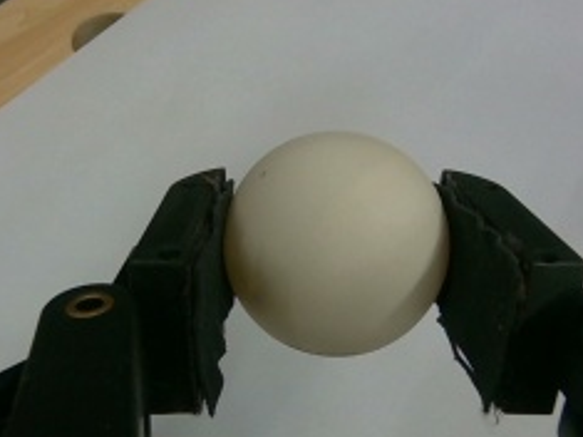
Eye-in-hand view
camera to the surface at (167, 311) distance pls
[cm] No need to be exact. It's roughly 8 cm from the lens.
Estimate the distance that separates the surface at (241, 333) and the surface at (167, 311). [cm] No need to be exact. 17 cm
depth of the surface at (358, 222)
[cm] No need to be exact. Looks like 7 cm.
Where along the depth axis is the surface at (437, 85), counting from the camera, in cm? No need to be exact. The depth is 32 cm.
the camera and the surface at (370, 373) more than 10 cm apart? Yes
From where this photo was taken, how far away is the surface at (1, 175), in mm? I'd estimate 279 mm.
